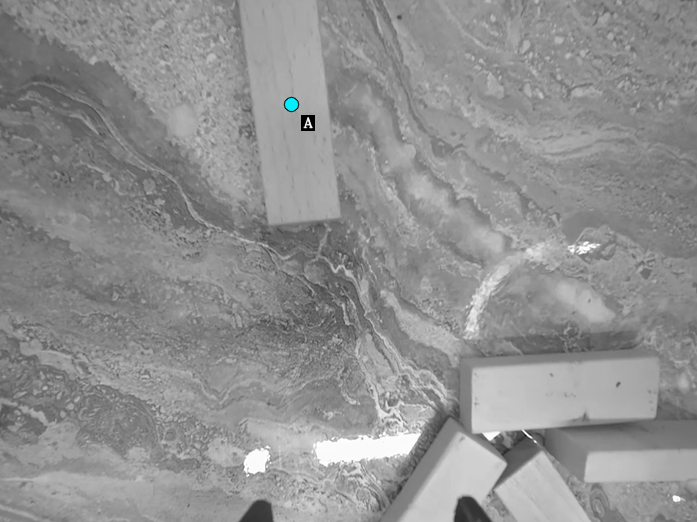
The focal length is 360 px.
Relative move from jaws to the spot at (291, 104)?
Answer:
To get to the spot at (291, 104): 3cm left, 9cm up and 10cm forward.
